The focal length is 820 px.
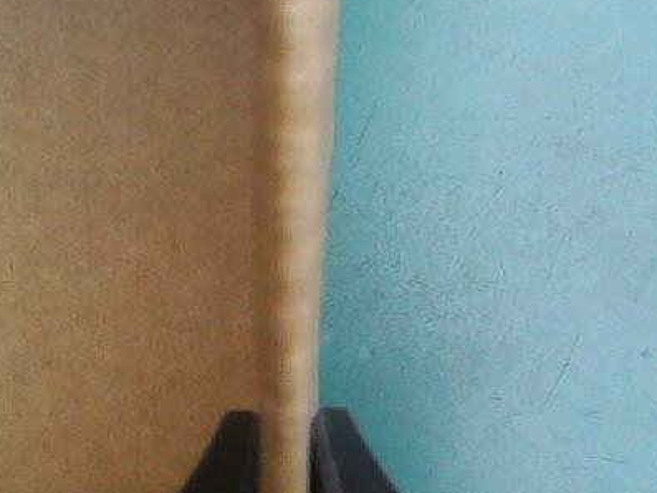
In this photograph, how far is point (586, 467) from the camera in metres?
0.390

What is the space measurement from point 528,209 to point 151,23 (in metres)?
0.312

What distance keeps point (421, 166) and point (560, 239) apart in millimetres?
81

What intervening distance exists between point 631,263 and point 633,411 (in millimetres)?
73

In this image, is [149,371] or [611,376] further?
[611,376]

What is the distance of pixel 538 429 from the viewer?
0.397 meters

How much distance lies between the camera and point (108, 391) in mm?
177

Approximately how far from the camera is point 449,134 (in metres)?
0.451

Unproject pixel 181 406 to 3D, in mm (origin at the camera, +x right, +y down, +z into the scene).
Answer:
(-32, 35, 176)

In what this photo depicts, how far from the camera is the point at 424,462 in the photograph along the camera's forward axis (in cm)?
39.7

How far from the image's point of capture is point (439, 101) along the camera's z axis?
0.458 metres

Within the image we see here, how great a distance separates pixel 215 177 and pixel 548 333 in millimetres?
289

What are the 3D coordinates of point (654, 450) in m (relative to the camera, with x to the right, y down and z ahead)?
(0.150, 0.094, 0.389)

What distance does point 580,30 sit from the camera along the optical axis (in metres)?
0.462

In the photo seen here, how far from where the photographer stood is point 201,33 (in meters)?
0.153

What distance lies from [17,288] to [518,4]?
0.375m

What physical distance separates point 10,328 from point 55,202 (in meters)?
0.032

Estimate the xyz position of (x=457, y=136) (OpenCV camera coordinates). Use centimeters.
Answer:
(7.0, -6.0, 45.0)

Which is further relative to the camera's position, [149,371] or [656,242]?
[656,242]

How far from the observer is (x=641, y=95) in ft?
1.465

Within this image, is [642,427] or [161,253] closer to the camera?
[161,253]
